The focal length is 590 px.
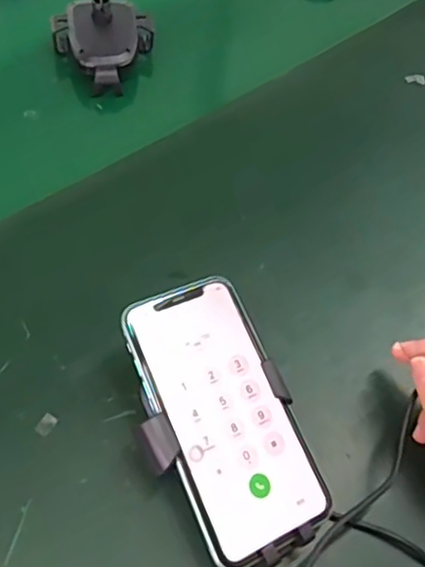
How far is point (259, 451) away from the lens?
34.8 cm

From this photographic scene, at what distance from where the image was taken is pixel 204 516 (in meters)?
0.329

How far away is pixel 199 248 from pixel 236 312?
0.087 meters

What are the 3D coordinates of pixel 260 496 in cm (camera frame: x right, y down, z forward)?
(2.6, 11.4, 33.9)

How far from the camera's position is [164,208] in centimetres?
45.3

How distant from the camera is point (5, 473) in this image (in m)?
0.355

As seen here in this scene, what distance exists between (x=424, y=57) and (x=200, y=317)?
1.299 feet

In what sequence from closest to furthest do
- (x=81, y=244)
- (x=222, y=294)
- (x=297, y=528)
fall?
1. (x=297, y=528)
2. (x=222, y=294)
3. (x=81, y=244)

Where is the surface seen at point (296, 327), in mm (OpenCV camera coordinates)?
(58, 30, 426)

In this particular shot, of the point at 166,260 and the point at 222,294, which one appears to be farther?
the point at 166,260

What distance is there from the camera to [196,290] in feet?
1.209

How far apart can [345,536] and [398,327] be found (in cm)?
14.3

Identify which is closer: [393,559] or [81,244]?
[393,559]

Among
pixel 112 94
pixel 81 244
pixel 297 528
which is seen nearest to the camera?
pixel 297 528

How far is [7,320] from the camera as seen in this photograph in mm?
401

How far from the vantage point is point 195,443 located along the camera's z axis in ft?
1.115

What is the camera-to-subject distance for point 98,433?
1.220 feet

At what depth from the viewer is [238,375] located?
35.9cm

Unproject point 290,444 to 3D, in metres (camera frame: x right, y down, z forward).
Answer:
(0.044, 0.090, 0.354)

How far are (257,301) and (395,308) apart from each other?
0.330ft

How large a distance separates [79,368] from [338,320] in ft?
0.597

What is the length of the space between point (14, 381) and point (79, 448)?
0.060 meters
